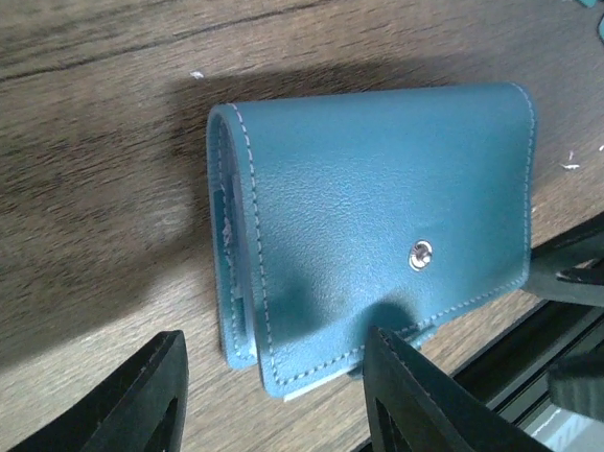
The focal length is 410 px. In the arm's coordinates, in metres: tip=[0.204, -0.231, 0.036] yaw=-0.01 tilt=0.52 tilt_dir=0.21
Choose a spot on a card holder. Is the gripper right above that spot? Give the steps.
Card holder: at (385, 222)
Where the gripper would land: (276, 354)
Offset right in the picture: about 0.027 m
Offset up in the picture: about 0.029 m
Picture right, in the arm's axes = (cos(yaw), sin(yaw)) = (cos(-0.01), sin(-0.01)) = (1.000, -0.010)
Picture up, in the arm's axes = (-sin(yaw), cos(yaw)) = (0.010, 1.000)
Move = offset right * picture right + offset up * picture up = 0.027 * (1.000, -0.010) + 0.029 * (0.010, 1.000) = (0.027, 0.029) m
Goal = tip + move = (0.204, -0.231) + (0.027, 0.029) = (0.231, -0.202) m
Length of the move = sqrt(0.027^2 + 0.029^2) = 0.040 m
Lined up (within 0.02 m)? 0.040 >= 0.02, so no
